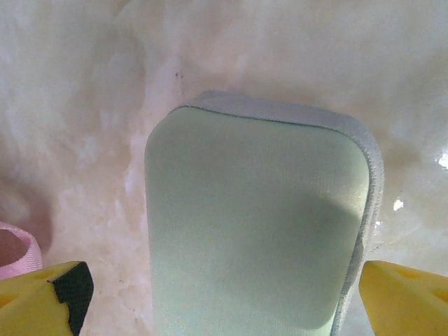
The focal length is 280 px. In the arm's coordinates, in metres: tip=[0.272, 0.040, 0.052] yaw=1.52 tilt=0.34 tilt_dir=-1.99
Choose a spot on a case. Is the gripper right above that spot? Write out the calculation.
Case: pixel (260, 211)
Where the gripper would land: (236, 252)
Error right in the picture ≈ 0.009 m
Error up in the picture ≈ 0.018 m
Picture right, in the arm's axes = (cos(yaw), sin(yaw)) = (cos(1.52), sin(1.52)) = (0.051, 0.999)
Picture up, in the arm's axes = (-sin(yaw), cos(yaw)) = (-0.999, 0.051)
Move = error right · picture right + error up · picture up = 0.009 · (0.051, 0.999) + 0.018 · (-0.999, 0.051) = (-0.018, 0.010) m
Target = tip + move = (0.272, 0.040) + (-0.018, 0.010) = (0.254, 0.050) m
Distance to move = √((-0.018)² + 0.010²) = 0.021 m
Lined up (within 0.02 m)? 0.021 ≥ 0.02, so no
